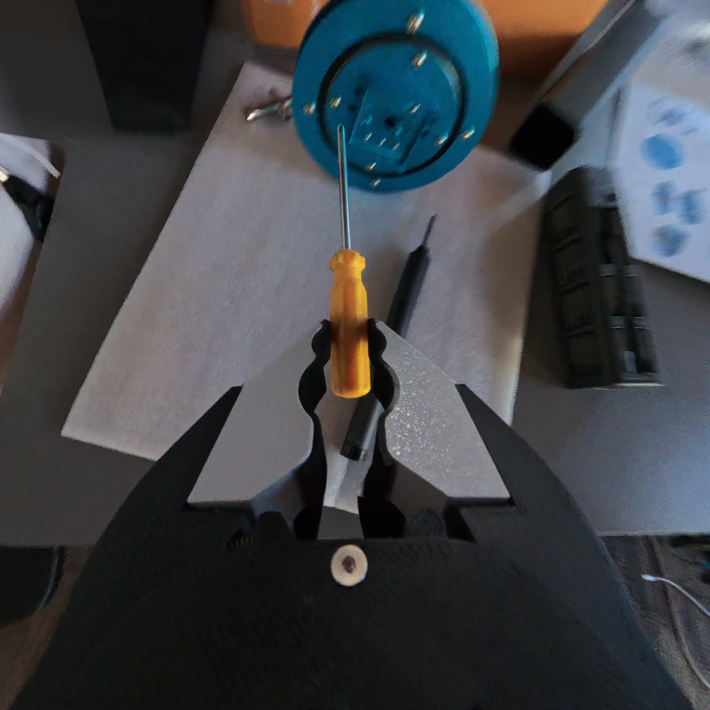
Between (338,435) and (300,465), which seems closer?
(300,465)

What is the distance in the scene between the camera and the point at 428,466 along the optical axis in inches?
2.80

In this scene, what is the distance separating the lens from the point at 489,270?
25.0 centimetres

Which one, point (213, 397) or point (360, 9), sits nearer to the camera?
point (360, 9)

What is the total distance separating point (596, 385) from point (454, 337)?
100mm

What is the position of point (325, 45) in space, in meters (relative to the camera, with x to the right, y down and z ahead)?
(-0.015, -0.162, 0.159)

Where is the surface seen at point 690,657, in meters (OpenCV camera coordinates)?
(0.962, 0.865, 0.902)

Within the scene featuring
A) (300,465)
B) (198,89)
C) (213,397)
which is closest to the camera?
(300,465)

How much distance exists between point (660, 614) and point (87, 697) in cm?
145.8

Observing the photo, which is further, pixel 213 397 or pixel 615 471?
pixel 615 471

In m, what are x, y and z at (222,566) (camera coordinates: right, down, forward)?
(-0.021, 0.034, 0.051)

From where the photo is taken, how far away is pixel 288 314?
22.0 cm

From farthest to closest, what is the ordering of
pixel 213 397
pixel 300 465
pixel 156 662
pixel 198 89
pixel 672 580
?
pixel 672 580
pixel 198 89
pixel 213 397
pixel 300 465
pixel 156 662

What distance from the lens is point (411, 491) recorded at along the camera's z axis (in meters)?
0.069

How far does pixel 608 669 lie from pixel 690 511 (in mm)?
306

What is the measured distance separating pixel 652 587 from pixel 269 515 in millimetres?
1407

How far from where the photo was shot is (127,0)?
0.232 meters

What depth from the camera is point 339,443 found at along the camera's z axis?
0.207 metres

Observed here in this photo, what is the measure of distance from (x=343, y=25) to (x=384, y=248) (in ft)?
0.406

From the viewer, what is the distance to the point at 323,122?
196 millimetres

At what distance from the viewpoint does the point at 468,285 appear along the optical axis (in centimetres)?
24.5

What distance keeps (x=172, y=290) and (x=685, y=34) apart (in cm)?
57.5

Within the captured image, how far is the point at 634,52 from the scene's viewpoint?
0.860 ft
